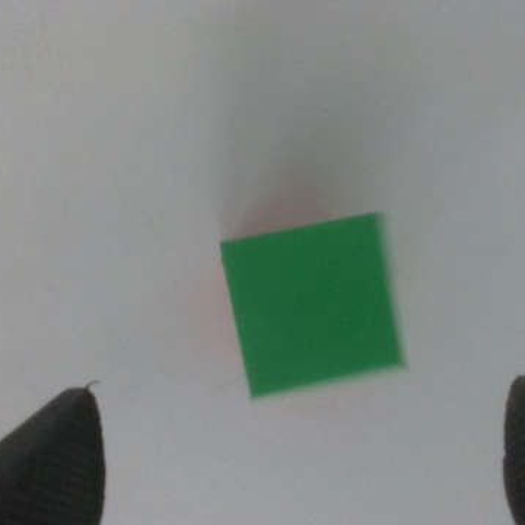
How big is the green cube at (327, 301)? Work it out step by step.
True span ≈ 4.7 cm
Edge pixels: (237, 319), (389, 290)
Apparent span = √((389 - 237)² + (319 - 290)²) = 155 px
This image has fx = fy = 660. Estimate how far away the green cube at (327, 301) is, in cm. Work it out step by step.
Depth = focal length · true span / apparent span = 660 · 4.7 / 155 = 20.0 cm
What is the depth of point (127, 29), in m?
0.29
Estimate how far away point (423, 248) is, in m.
0.30
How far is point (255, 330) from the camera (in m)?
0.20
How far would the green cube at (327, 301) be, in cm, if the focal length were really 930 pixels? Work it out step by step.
Depth = focal length · true span / apparent span = 930 · 4.7 / 155 = 28.2 cm
